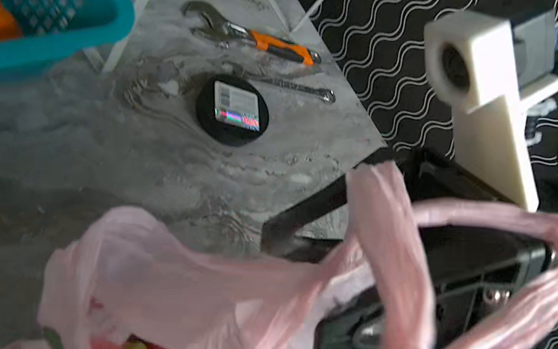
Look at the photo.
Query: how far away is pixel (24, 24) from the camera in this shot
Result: approx. 17.5 in
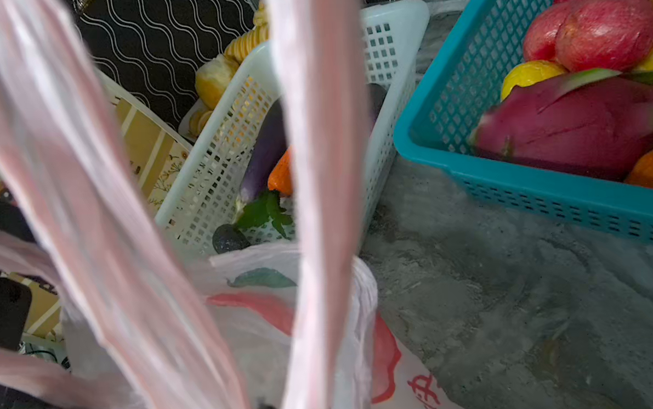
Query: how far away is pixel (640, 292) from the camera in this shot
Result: approx. 11.9 in
